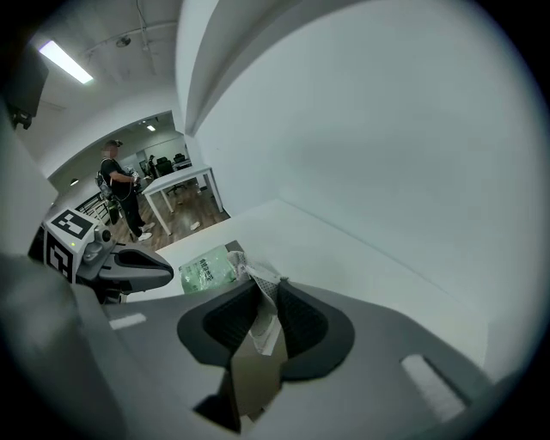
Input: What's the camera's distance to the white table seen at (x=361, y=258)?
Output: About 253 mm.
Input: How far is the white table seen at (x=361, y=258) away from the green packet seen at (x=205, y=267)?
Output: About 318 mm.
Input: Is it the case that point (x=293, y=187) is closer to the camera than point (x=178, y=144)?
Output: Yes.
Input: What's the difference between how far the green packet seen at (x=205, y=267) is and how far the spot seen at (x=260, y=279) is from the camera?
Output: About 96 mm.
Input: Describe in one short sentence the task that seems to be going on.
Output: A gripper seems to be handling a packet on a white surface.
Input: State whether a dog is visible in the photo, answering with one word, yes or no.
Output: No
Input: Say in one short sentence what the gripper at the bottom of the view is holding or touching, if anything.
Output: The gripper is pinching a thin, crumpled, whitish piece of material between its black fingers.
